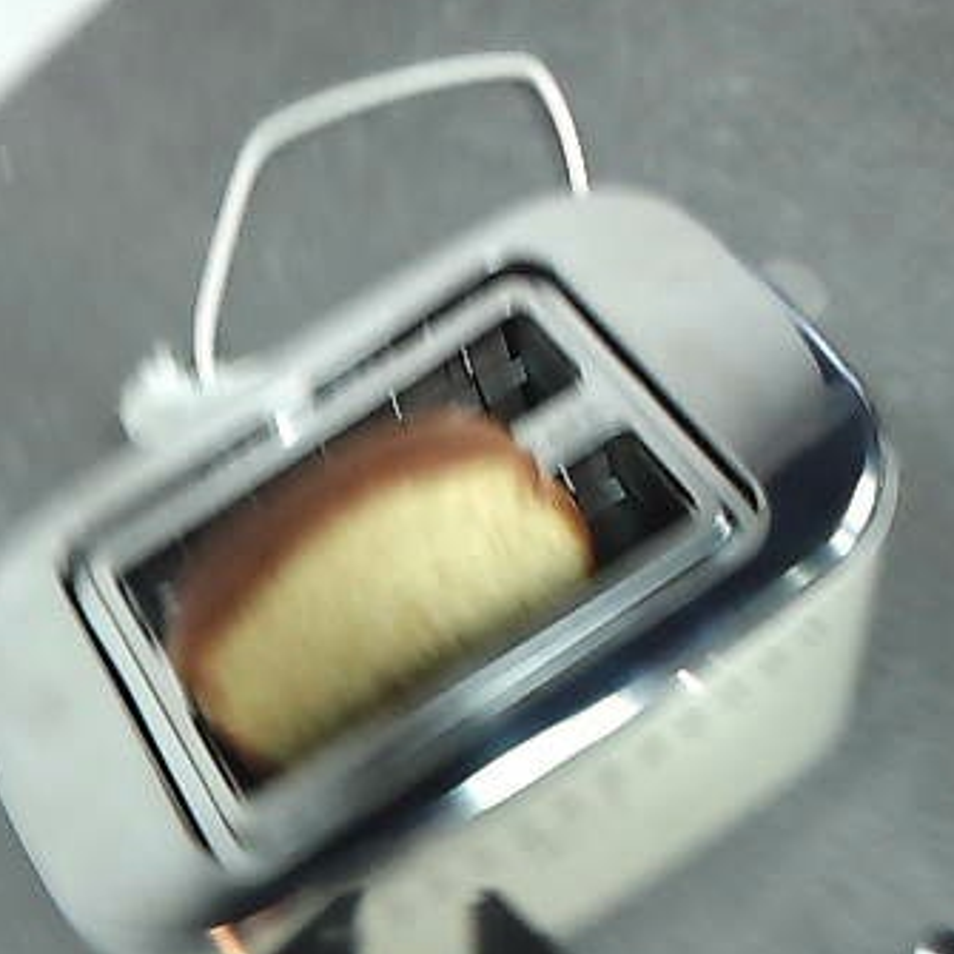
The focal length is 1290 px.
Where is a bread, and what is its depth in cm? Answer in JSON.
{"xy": [414, 542], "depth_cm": 31.8}
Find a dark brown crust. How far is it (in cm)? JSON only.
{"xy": [243, 553], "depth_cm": 31.8}
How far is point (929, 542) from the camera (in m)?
0.500
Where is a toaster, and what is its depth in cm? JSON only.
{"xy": [573, 761], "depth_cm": 32.0}
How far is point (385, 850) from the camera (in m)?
0.316
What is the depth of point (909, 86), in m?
0.577
